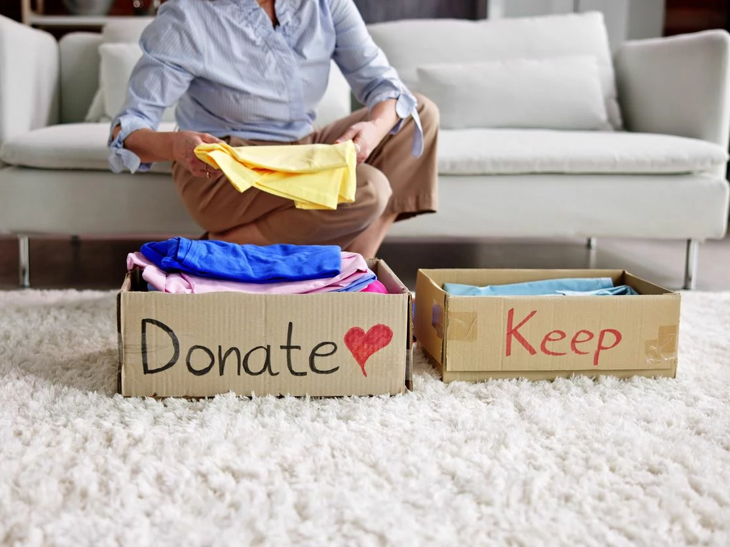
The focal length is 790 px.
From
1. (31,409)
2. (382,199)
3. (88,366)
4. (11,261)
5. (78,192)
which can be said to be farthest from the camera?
(11,261)

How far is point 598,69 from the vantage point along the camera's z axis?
2.34m

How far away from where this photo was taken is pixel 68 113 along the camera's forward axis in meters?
2.36

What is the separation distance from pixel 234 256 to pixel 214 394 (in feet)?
0.64

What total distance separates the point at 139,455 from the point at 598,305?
670 millimetres

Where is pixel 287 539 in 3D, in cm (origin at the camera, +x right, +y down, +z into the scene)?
(-7, 24, 71)

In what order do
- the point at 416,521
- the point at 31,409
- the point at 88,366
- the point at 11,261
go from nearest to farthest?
the point at 416,521
the point at 31,409
the point at 88,366
the point at 11,261

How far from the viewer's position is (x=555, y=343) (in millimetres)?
1162

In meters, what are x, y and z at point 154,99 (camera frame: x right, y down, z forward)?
(-0.39, -0.32, 1.45)

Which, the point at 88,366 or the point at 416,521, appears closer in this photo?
the point at 416,521

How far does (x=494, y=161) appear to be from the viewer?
6.13 feet

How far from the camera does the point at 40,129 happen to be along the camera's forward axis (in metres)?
2.03

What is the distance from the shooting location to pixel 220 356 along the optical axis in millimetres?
1054

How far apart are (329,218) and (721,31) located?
1.25 metres

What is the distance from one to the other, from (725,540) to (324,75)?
1.15 metres

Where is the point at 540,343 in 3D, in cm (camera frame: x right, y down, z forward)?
(26, 10, 116)

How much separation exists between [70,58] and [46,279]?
2.44ft

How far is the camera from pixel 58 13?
3.81 metres

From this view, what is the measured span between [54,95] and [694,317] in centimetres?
182

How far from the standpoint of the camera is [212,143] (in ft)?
4.06

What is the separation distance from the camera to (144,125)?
142cm

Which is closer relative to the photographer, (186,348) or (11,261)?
(186,348)

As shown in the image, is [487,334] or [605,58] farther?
[605,58]
